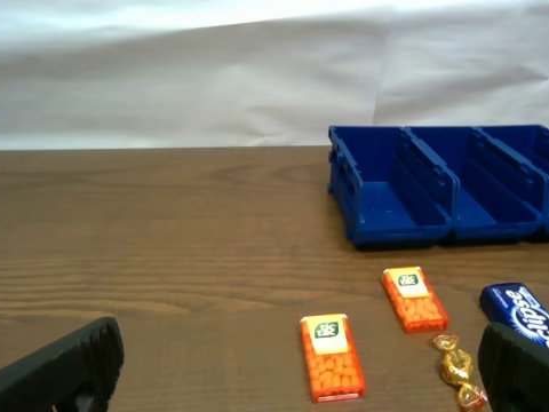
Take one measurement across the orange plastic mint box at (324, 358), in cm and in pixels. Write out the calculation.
Physical size ≈ 3.6 cm
Edges: (307, 361), (355, 353)
Apparent size = √((355 − 307)² + (361 − 353)²) = 49 px
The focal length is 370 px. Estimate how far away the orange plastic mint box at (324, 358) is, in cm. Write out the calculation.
Distance = focal length × physical size / apparent size = 370 × 3.6 / 49 = 27.2 cm
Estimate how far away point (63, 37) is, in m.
0.51
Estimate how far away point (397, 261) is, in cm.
38.1
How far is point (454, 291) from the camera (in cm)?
34.7
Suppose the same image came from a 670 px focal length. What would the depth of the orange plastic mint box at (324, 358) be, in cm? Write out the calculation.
Distance = focal length × physical size / apparent size = 670 × 3.6 / 49 = 49.2 cm
